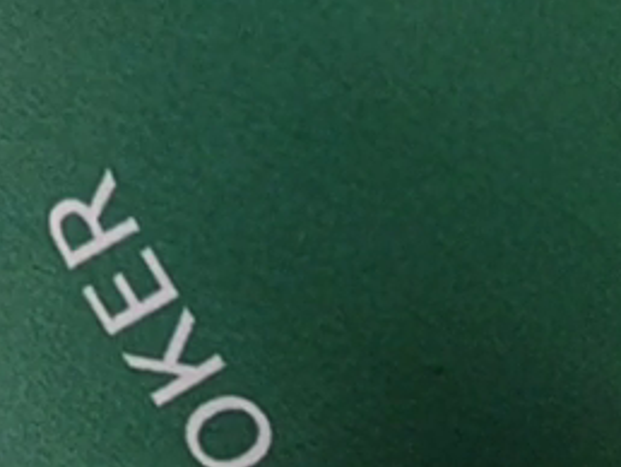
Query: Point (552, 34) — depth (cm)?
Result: 8.1cm
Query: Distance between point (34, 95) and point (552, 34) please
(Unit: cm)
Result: 5.8cm
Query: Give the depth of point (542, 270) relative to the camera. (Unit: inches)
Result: 3.3in
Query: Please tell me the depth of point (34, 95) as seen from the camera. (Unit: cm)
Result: 9.2cm
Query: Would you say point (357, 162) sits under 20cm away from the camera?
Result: Yes
